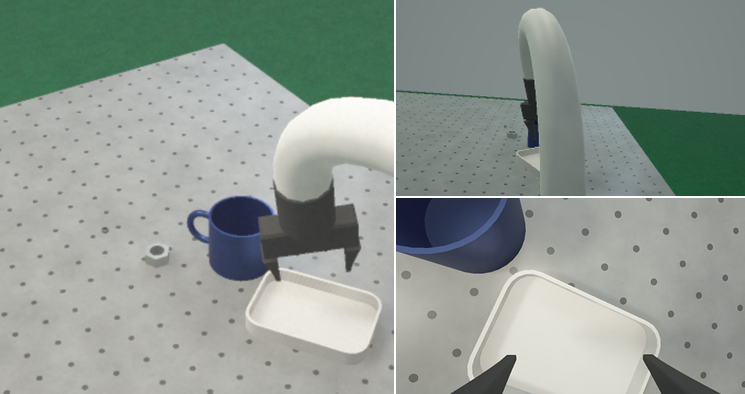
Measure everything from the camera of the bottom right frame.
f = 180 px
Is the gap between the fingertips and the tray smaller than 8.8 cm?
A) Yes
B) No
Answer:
A)
